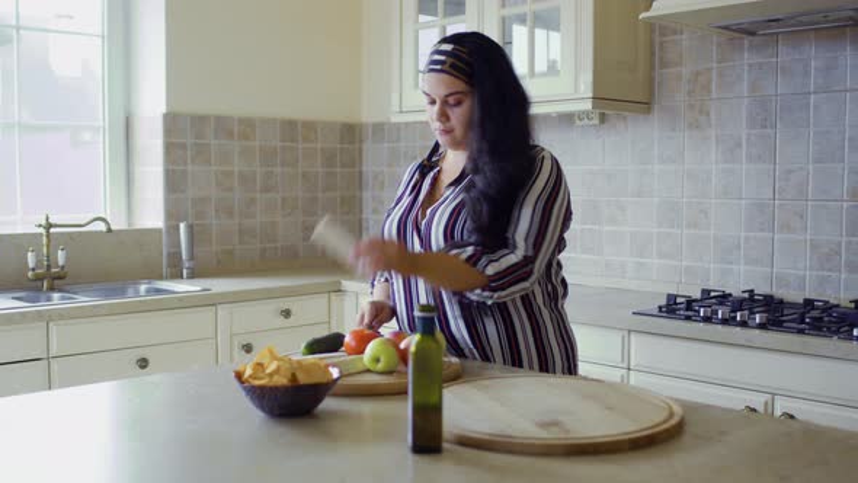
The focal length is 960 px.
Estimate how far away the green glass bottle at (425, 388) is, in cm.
136.1
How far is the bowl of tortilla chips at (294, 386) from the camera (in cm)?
155.7
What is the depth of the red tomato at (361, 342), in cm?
191.8
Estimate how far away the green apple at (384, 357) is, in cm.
179.0
